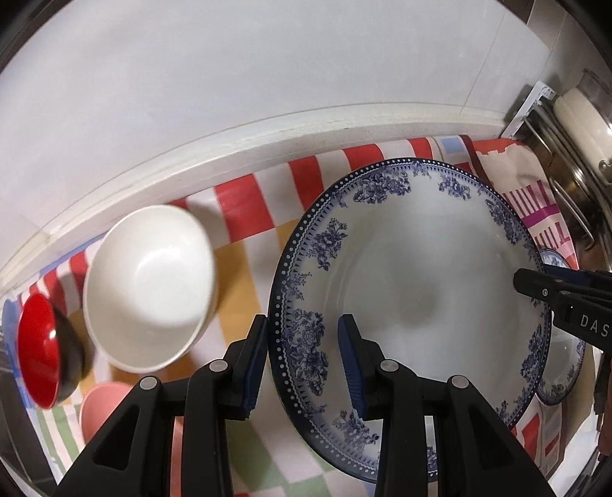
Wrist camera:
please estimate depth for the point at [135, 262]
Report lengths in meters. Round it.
Roughly 0.18 m.
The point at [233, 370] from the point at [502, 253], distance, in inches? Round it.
That's roughly 7 in.
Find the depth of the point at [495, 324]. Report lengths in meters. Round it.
Looks like 0.12 m.
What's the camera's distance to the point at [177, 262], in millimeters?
183 mm or so.
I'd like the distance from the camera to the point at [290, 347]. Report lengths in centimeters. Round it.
Somewhere near 11 cm.
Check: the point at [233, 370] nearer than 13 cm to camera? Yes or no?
yes
